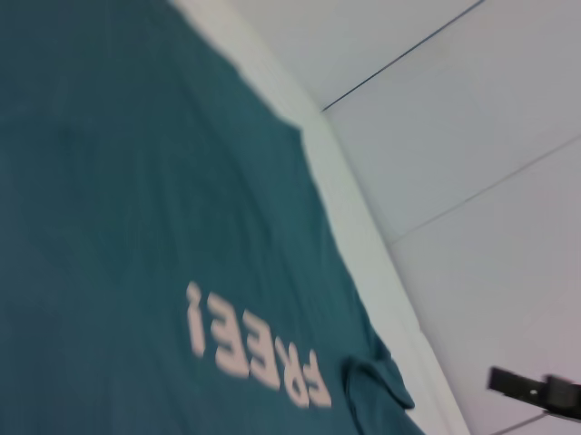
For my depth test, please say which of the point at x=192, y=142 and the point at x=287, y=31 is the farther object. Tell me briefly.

The point at x=287, y=31 lies farther out.

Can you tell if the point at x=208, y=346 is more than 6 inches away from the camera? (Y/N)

Y

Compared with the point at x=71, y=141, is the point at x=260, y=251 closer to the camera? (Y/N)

N

